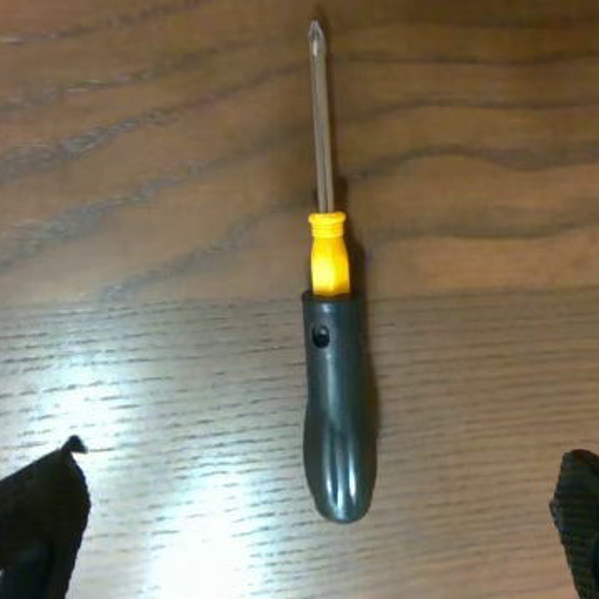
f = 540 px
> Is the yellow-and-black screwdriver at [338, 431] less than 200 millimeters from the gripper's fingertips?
yes
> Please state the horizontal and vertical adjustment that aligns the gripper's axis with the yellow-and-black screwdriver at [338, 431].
right 6 millimeters, down 34 millimeters
